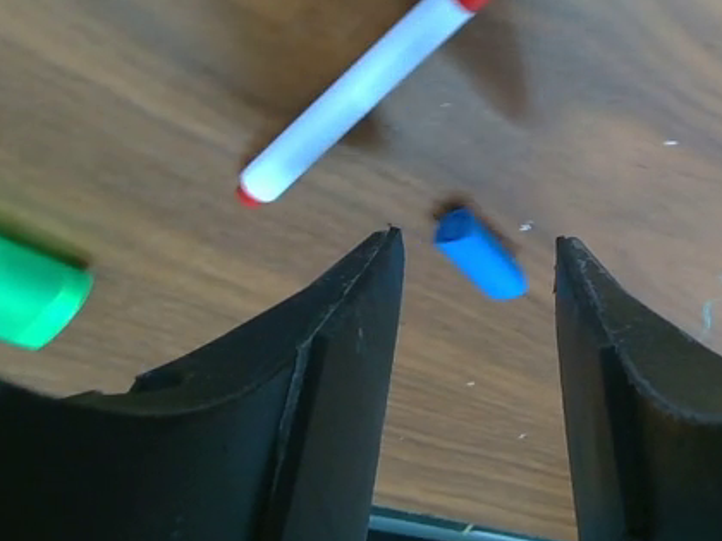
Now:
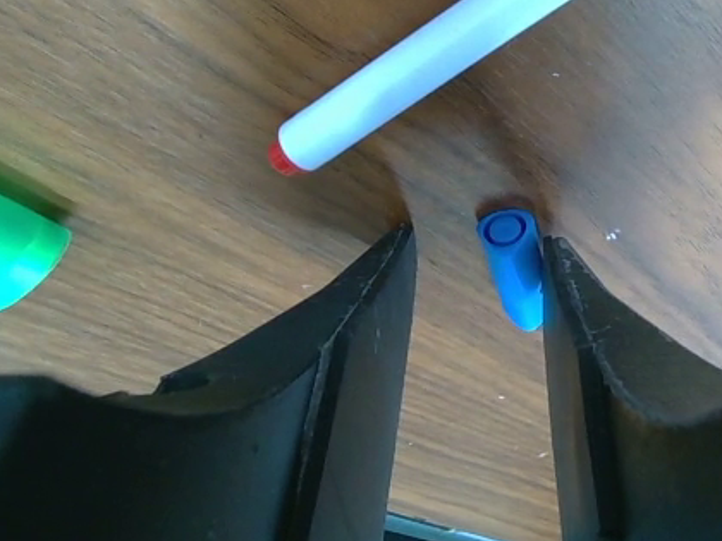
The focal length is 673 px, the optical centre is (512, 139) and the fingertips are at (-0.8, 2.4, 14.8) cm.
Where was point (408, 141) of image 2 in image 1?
[343, 171]
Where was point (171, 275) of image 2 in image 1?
[175, 306]
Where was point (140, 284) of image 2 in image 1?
[151, 316]
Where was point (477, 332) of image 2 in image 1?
[436, 325]
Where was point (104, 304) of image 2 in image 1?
[124, 337]
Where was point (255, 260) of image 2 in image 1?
[241, 284]
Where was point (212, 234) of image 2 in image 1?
[204, 266]
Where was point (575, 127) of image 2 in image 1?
[473, 144]
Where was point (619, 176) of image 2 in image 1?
[520, 177]
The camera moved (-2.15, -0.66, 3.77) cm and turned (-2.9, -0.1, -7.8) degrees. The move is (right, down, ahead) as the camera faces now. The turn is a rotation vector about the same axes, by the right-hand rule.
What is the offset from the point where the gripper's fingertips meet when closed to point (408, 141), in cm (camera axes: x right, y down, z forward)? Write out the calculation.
Same point in image 1: (343, 171)
Lens distortion: small
Without the rotation = (343, 171) rotated by (2.9, 0.1, 7.8) degrees = (344, 114)
Parallax in x = 344 − 408 = -64 px
Pixels from centre = 344 − 512 = -168 px
Depth = (focal length × move right − pixels from centre × move ahead) ÷ parallax = (673 × (-2.15) − (-168) × 3.77) ÷ (-64) = (-1446.95 − (-633.36)) ÷ (-64) = -813.59 ÷ (-64) = 12.7 cm
Right of the camera = (x − centre x) × depth ÷ focal length = (408 − 512) × 12.7 ÷ 673 = -2.0 cm
Down from the camera = (y − centre y) × depth ÷ focal length = (141 − 139) × 12.7 ÷ 673 = 0.0 cm
From the fingertips = (right, down, depth) − fingertips = (-2.0, 0.0, 12.7) − (-0.8, 2.4, 14.8) = (-1.2, -2.4, -2.1) cm
If I closed now, would that point be between the fingertips? no
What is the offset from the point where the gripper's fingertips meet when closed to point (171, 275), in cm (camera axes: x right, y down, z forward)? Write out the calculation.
Same point in image 1: (175, 306)
Lens distortion: small
Without the rotation = (175, 306) rotated by (2.9, 0.1, 7.8) degrees = (163, 224)
Parallax in y = 224 − 275 = -51 px
Pixels from centre = 224 − 139 = 85 px
Depth = (focal length × move down − pixels from centre × move ahead) ÷ parallax = (673 × (-0.66) − 85 × 3.77) ÷ (-51) = (-444.18 − 320.45) ÷ (-51) = -764.63 ÷ (-51) = 15.0 cm
Right of the camera = (x − centre x) × depth ÷ focal length = (171 − 512) × 15.0 ÷ 673 = -7.6 cm
Down from the camera = (y − centre y) × depth ÷ focal length = (275 − 139) × 15.0 ÷ 673 = 3.0 cm
From the fingertips = (right, down, depth) − fingertips = (-7.6, 3.0, 15.0) − (-0.8, 2.4, 14.8) = (-6.8, 0.6, 0.2) cm
If I closed now, would that point be between the fingertips? no
